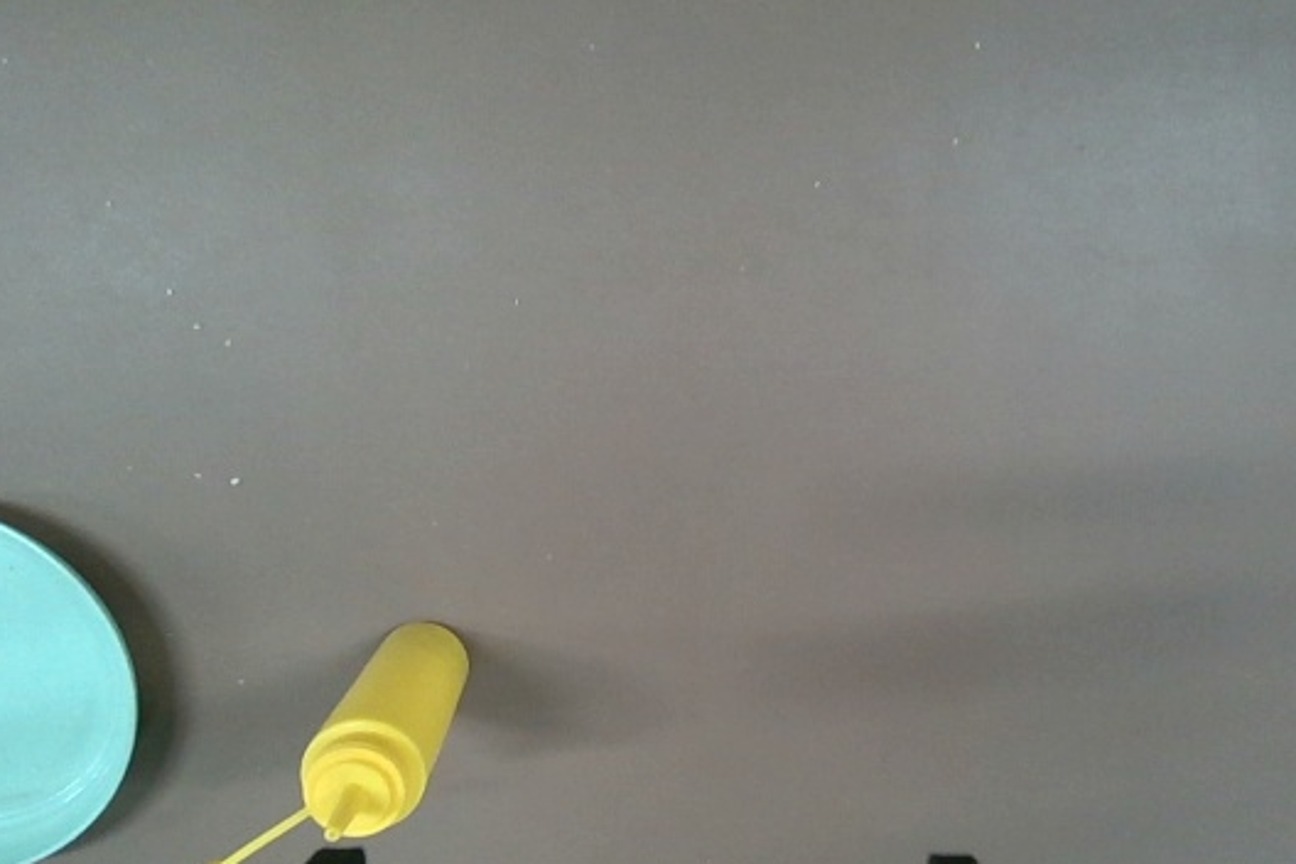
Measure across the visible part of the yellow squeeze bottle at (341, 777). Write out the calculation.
Physical size ~ 4.5 cm
Edge pixels: (307, 749), (395, 821)
Apparent size = sqrt((395 - 307)**2 + (821 - 749)**2) = 114 px
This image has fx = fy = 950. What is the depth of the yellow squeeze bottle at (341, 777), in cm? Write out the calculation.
Depth = focal length * physical size / apparent size = 950 * 4.5 / 114 = 37.5 cm
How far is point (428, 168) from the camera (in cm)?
45.7
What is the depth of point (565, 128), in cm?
45.8
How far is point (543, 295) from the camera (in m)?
0.473
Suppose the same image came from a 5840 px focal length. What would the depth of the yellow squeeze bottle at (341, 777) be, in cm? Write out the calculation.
Depth = focal length * physical size / apparent size = 5840 * 4.5 / 114 = 230.5 cm
